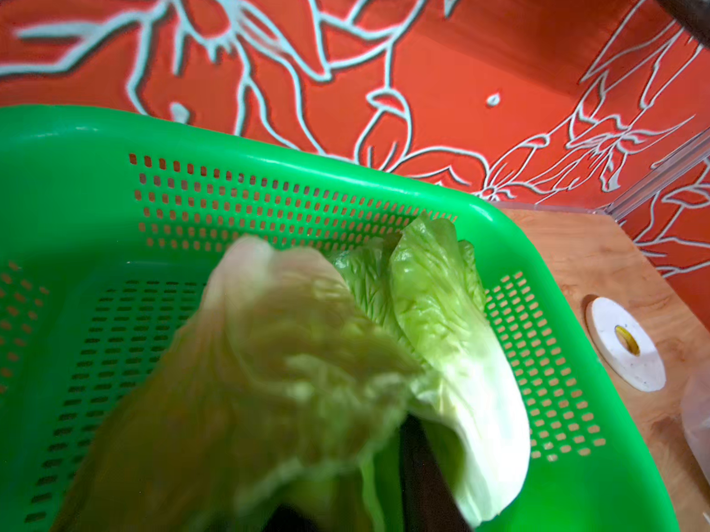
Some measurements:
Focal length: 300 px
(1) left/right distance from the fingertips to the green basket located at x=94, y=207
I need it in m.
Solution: 0.165 to the left
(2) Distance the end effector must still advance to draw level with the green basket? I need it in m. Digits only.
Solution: 0.109
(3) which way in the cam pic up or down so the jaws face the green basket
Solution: up
